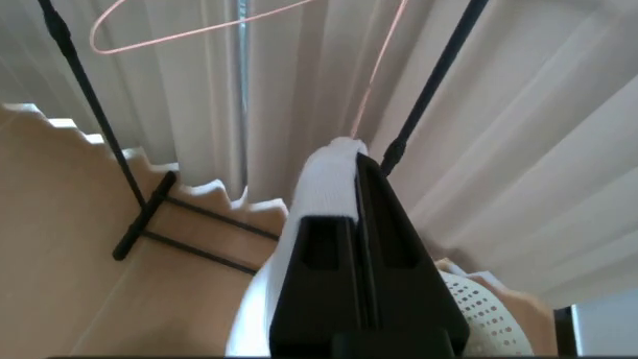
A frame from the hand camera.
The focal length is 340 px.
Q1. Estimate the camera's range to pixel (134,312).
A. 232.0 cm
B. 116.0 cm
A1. B.

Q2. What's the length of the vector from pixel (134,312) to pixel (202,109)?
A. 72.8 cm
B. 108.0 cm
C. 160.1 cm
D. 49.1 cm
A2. A.

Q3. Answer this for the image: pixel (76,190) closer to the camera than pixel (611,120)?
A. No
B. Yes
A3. A.

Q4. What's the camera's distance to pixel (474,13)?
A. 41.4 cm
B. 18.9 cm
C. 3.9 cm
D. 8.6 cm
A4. A.

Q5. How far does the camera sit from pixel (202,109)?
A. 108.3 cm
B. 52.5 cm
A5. A.

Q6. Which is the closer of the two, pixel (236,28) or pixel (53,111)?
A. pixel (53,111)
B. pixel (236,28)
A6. B.

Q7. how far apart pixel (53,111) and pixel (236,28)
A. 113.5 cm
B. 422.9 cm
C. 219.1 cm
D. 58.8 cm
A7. A.

